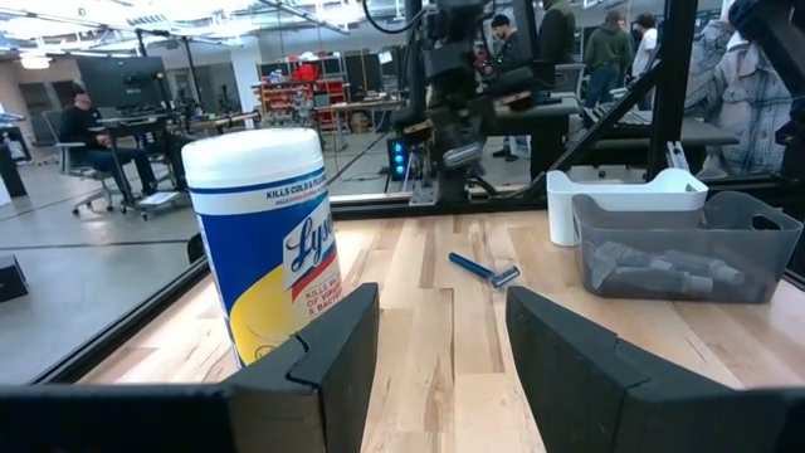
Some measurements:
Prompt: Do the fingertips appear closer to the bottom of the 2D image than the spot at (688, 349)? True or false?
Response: false

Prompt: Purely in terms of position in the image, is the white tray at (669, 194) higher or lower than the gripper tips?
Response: higher

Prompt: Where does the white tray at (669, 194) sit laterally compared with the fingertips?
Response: right by 254 mm

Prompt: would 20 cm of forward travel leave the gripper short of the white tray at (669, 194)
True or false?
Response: true

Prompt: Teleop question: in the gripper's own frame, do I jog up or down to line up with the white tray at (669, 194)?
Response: down

